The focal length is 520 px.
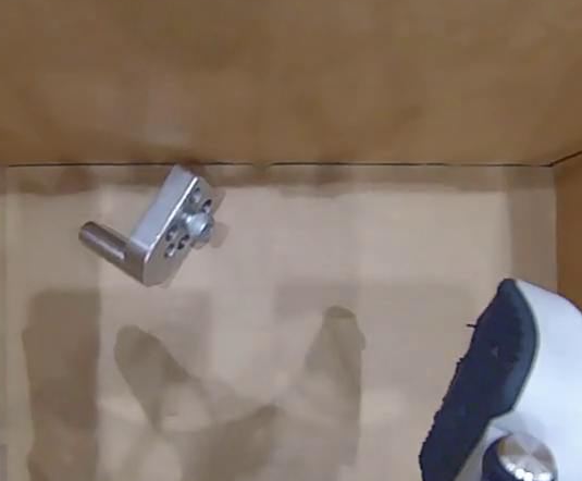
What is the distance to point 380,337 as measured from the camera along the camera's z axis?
0.196m

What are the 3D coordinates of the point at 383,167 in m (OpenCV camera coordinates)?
(0.033, -0.027, 0.202)

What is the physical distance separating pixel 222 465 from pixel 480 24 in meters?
0.162

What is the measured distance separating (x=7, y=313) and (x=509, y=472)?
0.587 ft

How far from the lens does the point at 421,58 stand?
113mm

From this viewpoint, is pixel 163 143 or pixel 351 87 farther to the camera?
pixel 163 143

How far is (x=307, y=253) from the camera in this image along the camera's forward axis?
196 millimetres

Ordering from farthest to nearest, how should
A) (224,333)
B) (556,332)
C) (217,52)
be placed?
(224,333)
(217,52)
(556,332)

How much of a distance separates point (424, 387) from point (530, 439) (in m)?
0.127

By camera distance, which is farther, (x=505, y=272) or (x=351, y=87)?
(x=505, y=272)

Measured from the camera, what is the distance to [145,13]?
92mm

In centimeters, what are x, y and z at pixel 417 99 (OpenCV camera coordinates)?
(3.0, -3.5, 13.7)

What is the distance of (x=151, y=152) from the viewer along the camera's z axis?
175mm

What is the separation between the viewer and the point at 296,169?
0.199 m

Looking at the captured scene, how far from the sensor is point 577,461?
7.5cm

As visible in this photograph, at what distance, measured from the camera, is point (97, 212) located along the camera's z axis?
0.191 metres

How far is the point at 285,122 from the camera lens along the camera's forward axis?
0.150 meters

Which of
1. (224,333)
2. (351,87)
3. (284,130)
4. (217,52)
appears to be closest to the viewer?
(217,52)

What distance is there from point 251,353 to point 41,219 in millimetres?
93

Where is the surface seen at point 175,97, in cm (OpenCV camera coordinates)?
(-2.9, -3.5, 12.9)

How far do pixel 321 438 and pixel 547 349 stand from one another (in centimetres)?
12.6

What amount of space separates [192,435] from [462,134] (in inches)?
5.48

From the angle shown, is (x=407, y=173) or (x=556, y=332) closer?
(x=556, y=332)
